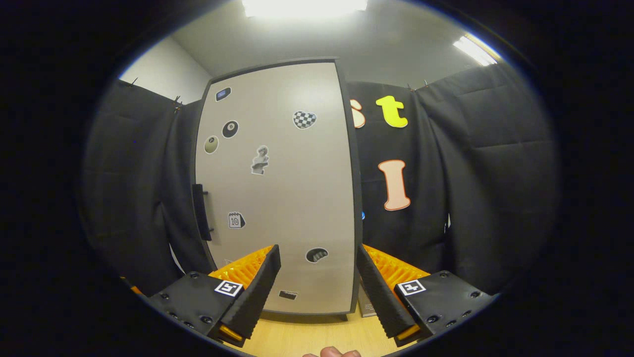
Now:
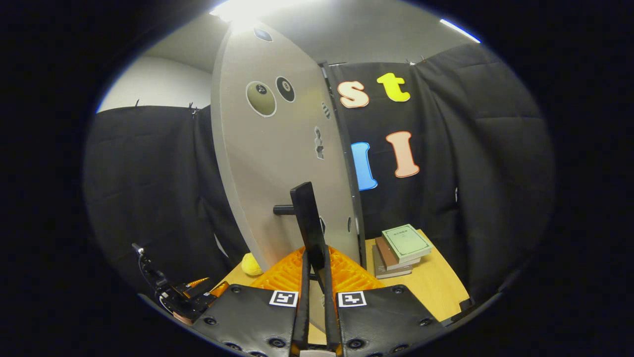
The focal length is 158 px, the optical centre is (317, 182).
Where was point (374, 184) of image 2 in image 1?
hidden
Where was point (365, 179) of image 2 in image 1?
hidden
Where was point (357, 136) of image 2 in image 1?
hidden
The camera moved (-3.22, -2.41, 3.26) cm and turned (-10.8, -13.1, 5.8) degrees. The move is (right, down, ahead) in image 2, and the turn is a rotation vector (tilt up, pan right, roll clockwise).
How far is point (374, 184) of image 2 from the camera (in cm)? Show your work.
Same point in image 1: hidden, so can't triangulate
Estimated depth ~ 85.4 cm
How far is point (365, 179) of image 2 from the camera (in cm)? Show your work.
Same point in image 1: hidden, so can't triangulate
Estimated depth ~ 85.7 cm
